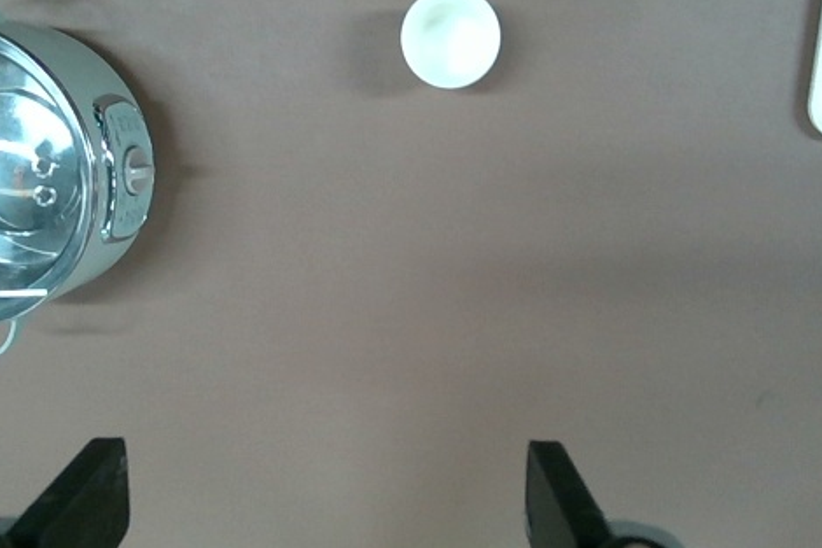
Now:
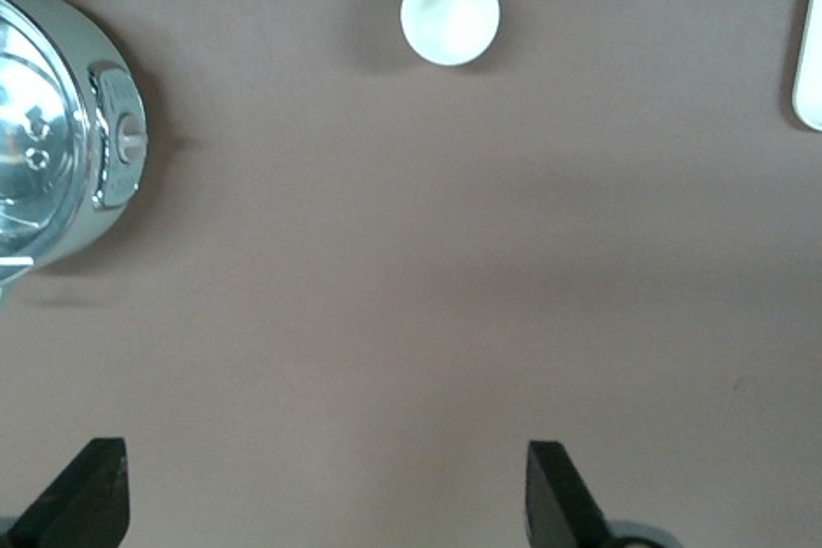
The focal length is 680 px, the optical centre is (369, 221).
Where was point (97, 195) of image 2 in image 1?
[105, 227]
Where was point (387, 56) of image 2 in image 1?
[391, 79]
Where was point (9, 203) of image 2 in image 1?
[25, 235]
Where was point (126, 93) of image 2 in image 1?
[132, 126]
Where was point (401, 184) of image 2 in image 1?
[409, 206]
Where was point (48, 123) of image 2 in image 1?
[55, 159]
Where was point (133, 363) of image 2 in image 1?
[149, 388]
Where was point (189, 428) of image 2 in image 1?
[206, 451]
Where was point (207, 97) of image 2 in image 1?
[213, 124]
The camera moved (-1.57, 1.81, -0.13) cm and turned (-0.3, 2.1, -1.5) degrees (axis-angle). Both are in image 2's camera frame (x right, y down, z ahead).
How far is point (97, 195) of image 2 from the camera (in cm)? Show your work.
Same point in image 1: (105, 227)
Lens distortion: small
With the camera's turn undone = (105, 227) rotated by (0.3, -2.1, 1.5) degrees = (76, 216)
Disparity in x = 76 − 97 = -21 px
Pixels from centre = 76 − 369 = -293 px
Depth = (focal length × move right − pixels from centre × move ahead) / disparity = (680 × (-1.57) − (-293) × (-0.13)) / (-21) = (-1067.6 − 38.09) / (-21) = -1105.69 / (-21) = 52.7 cm
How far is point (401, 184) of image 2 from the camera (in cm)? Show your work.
Same point in image 1: (409, 206)
Lens distortion: small
With the camera's turn undone = (409, 206) rotated by (0.3, -2.1, 1.5) degrees = (384, 203)
Disparity in y = 203 − 184 = 19 px
Pixels from centre = 203 − 221 = -18 px
Depth = (focal length × move down − pixels from centre × move ahead) / disparity = (680 × 1.81 − (-18) × (-0.13)) / 19 = (1230.8 − 2.34) / 19 = 1228.46 / 19 = 64.7 cm
